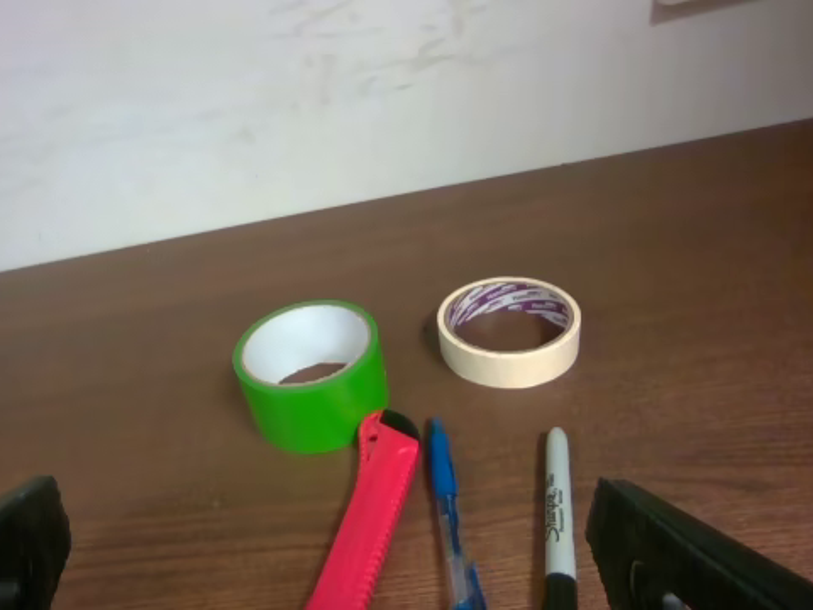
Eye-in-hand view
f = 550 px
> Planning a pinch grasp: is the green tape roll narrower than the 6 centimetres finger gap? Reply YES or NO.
NO.
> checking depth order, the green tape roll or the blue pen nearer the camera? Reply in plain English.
The blue pen, it seems.
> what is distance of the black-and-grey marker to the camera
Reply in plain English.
Somewhere near 22.8 centimetres.
